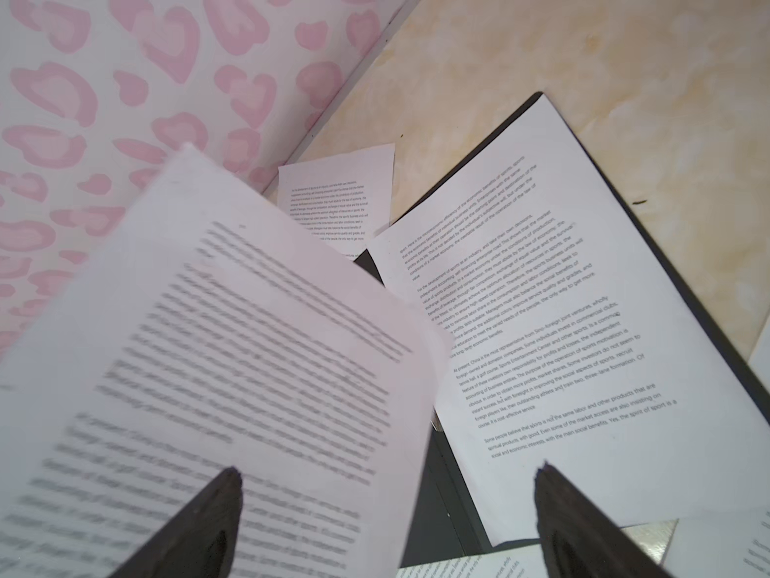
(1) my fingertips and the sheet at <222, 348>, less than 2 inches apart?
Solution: nope
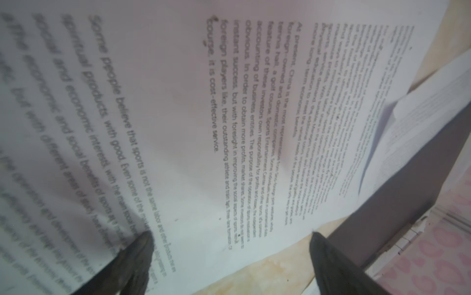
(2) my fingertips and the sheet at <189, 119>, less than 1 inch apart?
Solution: nope
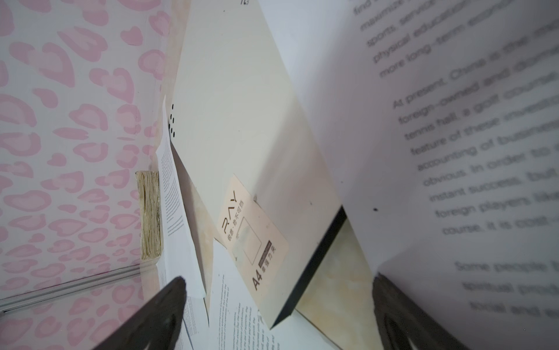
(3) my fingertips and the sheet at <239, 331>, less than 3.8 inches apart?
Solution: nope
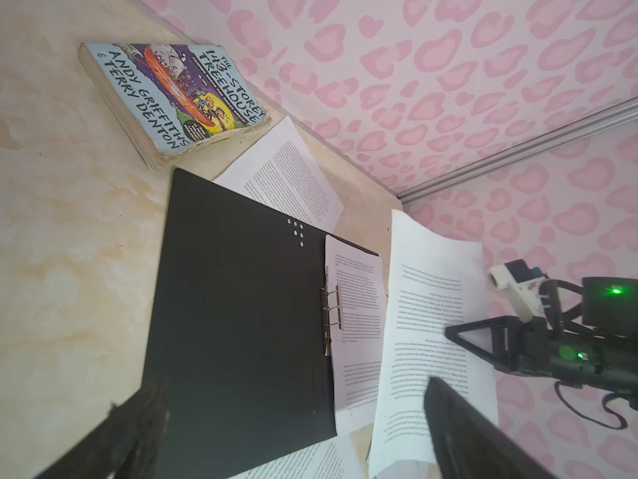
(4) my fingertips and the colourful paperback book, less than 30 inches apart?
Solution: yep
